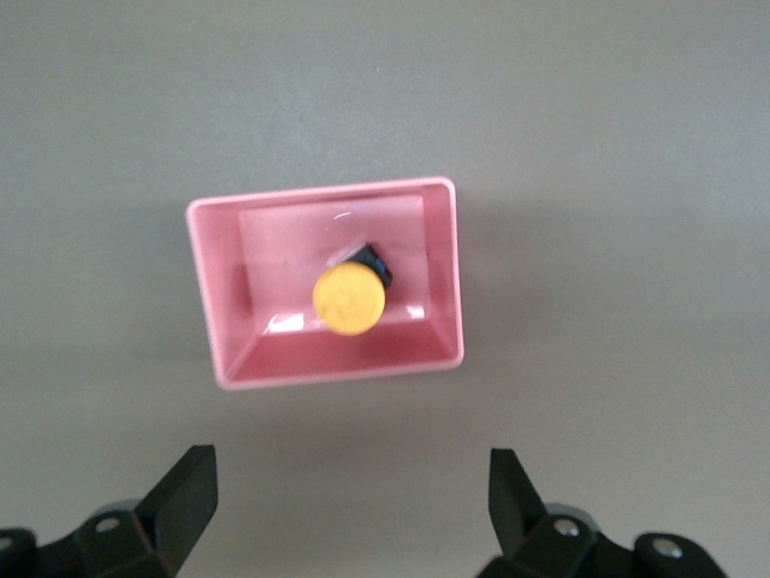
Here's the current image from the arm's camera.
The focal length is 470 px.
Is the pink tray at pixel (277,343) left or right of the fingertips from this viewpoint?
Answer:
left
Should the gripper move down or up in the image to stay away from the yellow button?
Answer:
down
What displacement of the pink tray at pixel (277,343), in camera-frame left/right, up/down and forward/back, would make it coincide with the yellow button at pixel (348,300)? I need it in centimeters.
Answer:
right: 5.5 / up: 3.2 / back: 7.3
